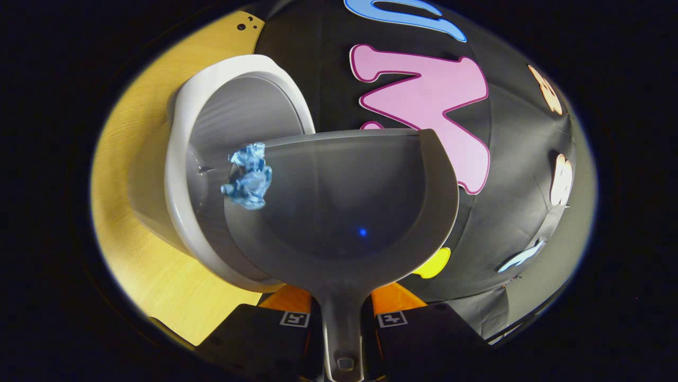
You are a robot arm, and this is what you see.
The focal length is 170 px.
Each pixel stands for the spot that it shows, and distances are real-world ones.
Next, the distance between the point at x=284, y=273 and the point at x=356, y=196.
3.6in
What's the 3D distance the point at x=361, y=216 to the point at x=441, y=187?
2.9in
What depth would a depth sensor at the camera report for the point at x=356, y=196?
5.6in
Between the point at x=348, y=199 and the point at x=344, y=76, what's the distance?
14.9in
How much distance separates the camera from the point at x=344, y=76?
12.6in
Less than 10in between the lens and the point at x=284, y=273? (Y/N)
Y
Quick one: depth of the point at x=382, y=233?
5.3in
